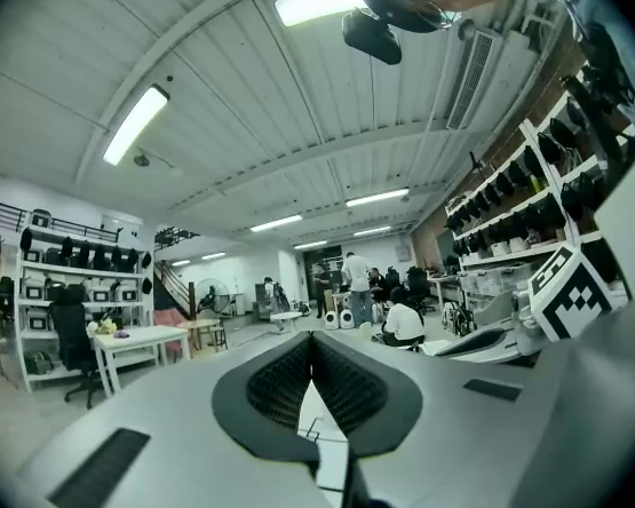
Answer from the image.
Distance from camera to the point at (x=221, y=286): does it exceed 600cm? no
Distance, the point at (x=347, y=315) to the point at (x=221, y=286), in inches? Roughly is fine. 149in
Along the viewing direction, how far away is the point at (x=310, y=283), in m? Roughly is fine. 5.21m
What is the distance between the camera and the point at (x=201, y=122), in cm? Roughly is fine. 142cm
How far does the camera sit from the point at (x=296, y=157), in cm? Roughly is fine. 224cm
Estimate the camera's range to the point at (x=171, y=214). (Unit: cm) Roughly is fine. 288cm
